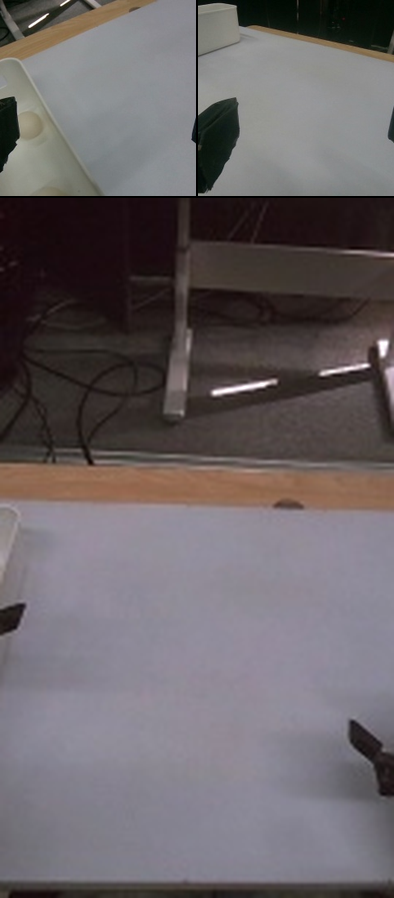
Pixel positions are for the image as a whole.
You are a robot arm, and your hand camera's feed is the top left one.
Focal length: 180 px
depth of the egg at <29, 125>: 245 mm
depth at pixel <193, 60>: 365 mm
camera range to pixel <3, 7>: 1467 mm
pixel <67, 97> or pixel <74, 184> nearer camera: pixel <74, 184>
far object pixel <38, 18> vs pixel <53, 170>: pixel <38, 18>
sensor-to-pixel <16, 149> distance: 256 mm
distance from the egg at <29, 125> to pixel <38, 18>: 1591 mm
